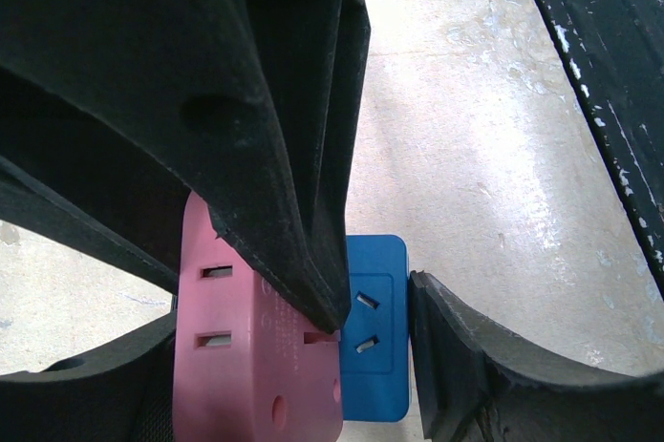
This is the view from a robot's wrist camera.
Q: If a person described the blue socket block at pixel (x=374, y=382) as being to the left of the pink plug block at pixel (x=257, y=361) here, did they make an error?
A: Yes.
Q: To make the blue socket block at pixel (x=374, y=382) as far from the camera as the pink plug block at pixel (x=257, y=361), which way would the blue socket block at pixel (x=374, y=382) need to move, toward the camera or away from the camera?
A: Toward the camera.
